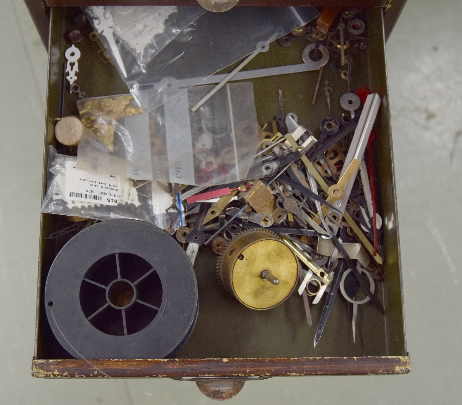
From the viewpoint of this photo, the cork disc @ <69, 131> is 47 centimetres away.
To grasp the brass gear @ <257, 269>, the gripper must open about 5 centimetres.
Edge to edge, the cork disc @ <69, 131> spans 2 centimetres.
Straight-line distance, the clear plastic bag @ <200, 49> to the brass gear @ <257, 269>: 15 centimetres.
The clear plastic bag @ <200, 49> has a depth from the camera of 50 centimetres.
